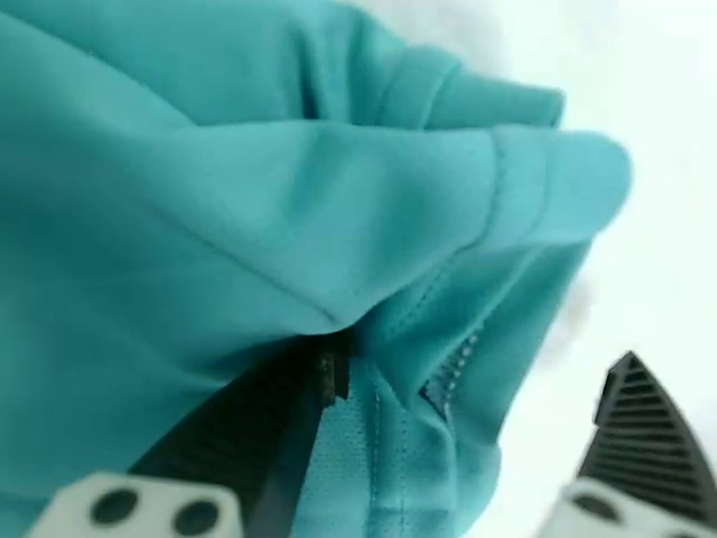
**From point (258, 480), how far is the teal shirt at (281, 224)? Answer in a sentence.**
It's about 4.7 centimeters.

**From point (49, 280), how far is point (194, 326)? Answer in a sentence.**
It's about 3.3 centimeters.

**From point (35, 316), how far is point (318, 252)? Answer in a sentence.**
It's about 6.8 centimeters.

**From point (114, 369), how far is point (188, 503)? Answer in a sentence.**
It's about 6.2 centimeters.

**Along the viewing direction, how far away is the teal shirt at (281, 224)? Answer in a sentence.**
That's 10.0 centimeters.

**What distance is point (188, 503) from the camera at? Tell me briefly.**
About 7.2 centimeters.

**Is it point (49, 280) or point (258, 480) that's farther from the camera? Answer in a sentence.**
Point (49, 280) sits farther back.

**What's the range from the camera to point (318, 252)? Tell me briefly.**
10.3 centimeters, roughly.

